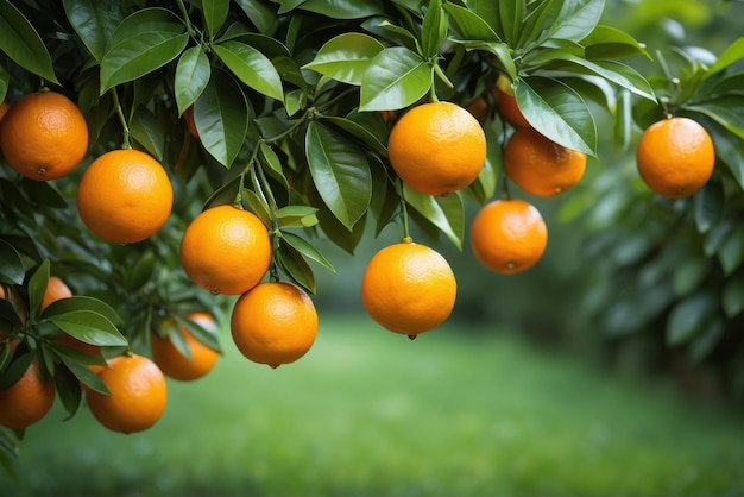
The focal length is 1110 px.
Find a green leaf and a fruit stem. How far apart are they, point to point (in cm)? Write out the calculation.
Green leaf: at (339, 174), depth ≈ 86.4 cm
Fruit stem: at (121, 120), depth ≈ 86.0 cm
Gap across the image ≈ 17.3 cm
Depth gap = 86.4 - 86.0 = 0.4 cm
Straight-line distance = sqrt(gap across the image^2 + depth gap^2) = sqrt(17.3^2 + 0.4^2) = 17.3 cm
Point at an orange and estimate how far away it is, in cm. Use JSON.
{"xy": [437, 148], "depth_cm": 81.6}
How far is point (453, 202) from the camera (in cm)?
98.0
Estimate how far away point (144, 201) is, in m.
0.838
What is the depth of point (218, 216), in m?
0.838
